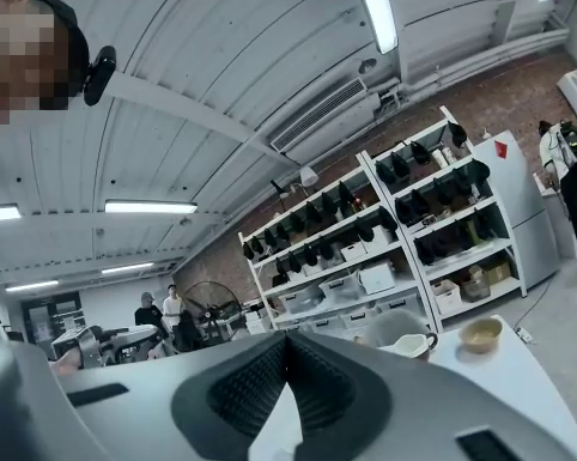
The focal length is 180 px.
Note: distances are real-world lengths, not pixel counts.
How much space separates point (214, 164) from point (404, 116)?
3156 mm

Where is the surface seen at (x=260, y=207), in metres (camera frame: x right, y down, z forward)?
(-0.656, -0.538, 4.211)

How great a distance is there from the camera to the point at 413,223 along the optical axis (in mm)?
1827

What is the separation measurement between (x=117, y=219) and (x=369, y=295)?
4.37 metres

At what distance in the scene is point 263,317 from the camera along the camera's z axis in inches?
134.04

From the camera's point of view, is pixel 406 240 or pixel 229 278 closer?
pixel 406 240

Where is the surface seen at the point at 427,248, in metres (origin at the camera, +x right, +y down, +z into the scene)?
(1.482, 0.161, 1.663)

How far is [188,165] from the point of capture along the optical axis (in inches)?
103.42

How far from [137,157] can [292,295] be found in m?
2.99

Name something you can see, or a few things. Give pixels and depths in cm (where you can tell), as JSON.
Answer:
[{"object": "tan bowl", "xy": [483, 334]}, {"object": "handled cup", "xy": [415, 344], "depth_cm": 46.3}]

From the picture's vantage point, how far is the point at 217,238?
5168 mm

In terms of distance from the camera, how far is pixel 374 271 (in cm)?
199.4

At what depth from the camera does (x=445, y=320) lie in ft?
5.26

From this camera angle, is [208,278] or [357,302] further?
[208,278]

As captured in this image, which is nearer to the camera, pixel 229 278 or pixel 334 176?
pixel 334 176

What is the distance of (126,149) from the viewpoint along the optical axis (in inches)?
69.24

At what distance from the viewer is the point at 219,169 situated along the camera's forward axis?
9.360 ft

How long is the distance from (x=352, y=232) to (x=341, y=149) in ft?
5.05
